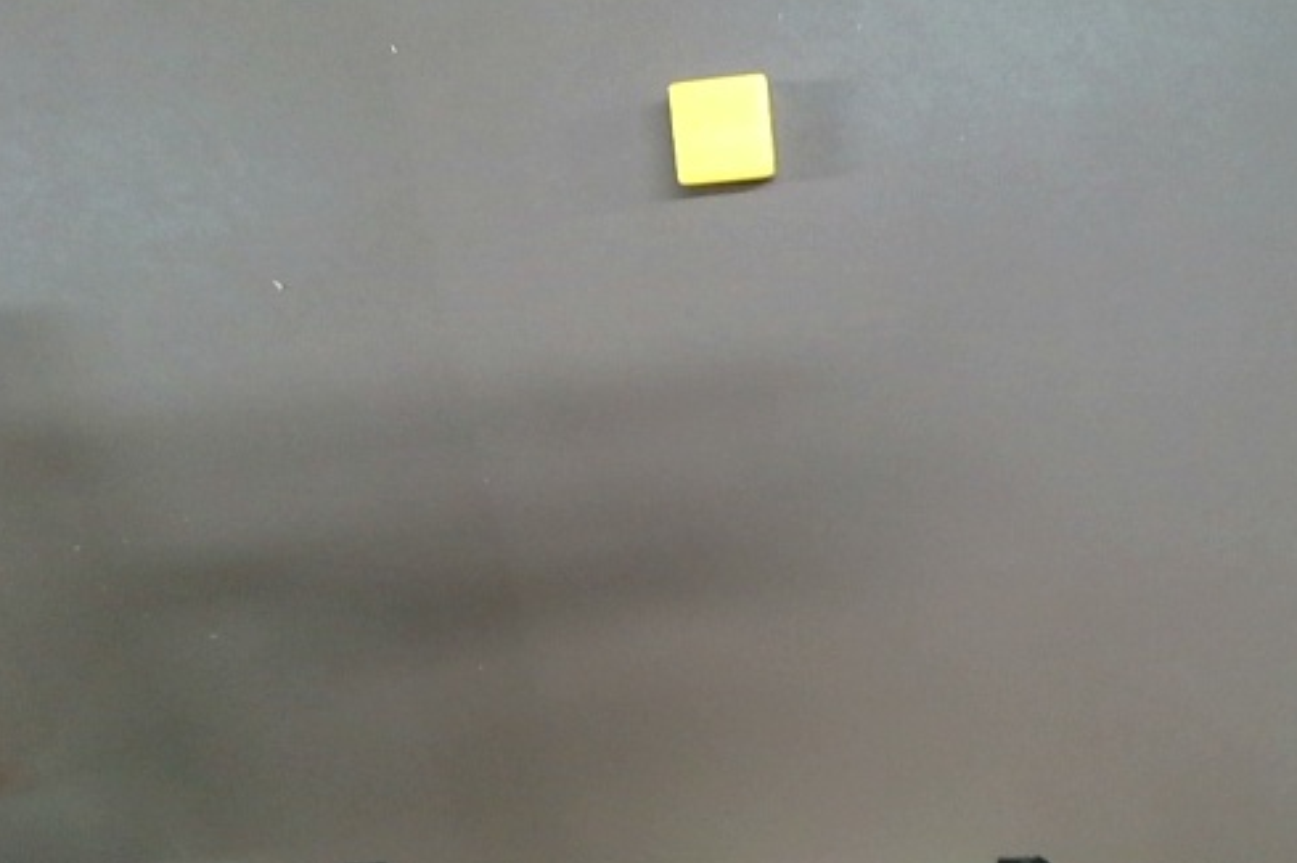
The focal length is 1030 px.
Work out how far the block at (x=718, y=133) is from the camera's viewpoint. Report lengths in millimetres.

527 millimetres.

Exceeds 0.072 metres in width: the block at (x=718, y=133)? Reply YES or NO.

NO.

